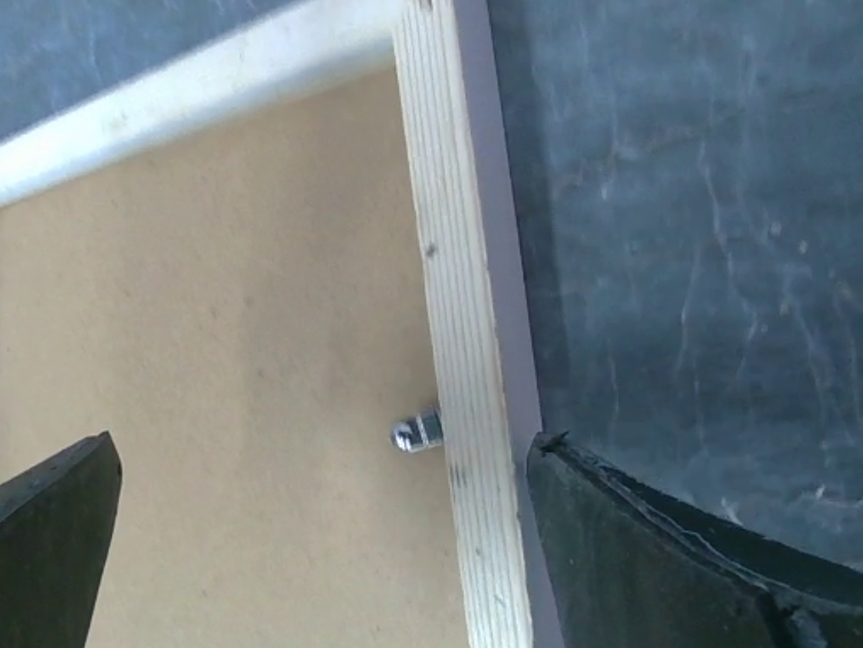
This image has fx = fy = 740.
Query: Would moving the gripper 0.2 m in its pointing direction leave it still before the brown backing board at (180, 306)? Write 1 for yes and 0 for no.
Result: 0
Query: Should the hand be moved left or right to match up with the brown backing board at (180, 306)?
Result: left
